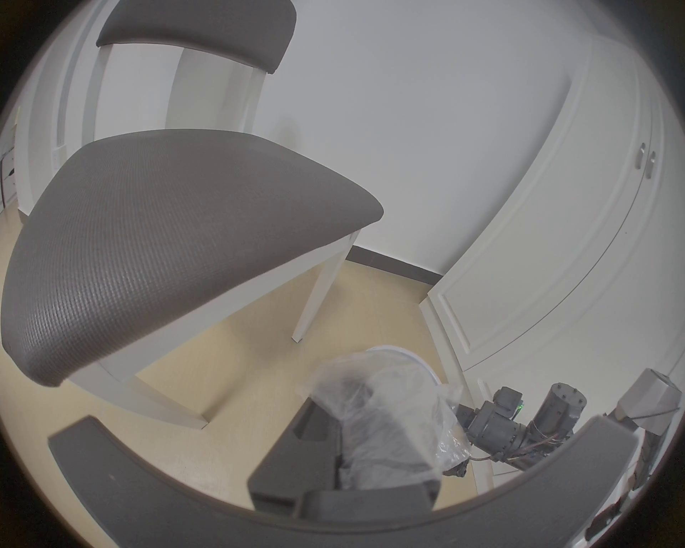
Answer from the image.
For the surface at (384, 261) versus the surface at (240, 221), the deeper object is the surface at (384, 261).
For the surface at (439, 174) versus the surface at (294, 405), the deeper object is the surface at (439, 174).
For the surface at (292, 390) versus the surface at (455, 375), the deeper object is the surface at (455, 375).
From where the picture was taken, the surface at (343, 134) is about 54.7 centimeters away.
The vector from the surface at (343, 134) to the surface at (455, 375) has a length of 98.1 centimeters.
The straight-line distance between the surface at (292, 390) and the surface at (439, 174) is 92.1 centimeters.
